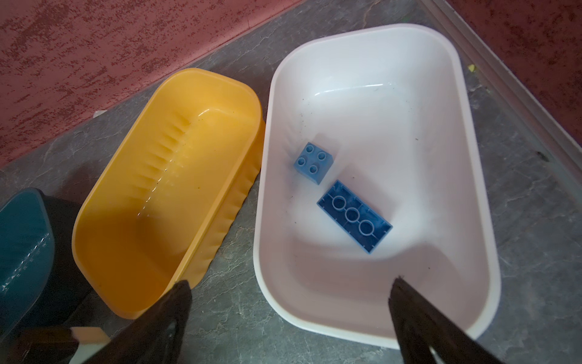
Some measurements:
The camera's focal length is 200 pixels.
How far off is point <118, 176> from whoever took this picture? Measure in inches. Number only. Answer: 10.1
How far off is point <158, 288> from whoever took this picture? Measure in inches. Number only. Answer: 9.1
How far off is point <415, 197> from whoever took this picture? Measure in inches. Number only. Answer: 8.0
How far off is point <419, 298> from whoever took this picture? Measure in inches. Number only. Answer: 3.1
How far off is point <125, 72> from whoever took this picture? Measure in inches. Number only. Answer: 14.6
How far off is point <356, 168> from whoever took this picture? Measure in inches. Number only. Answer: 8.9
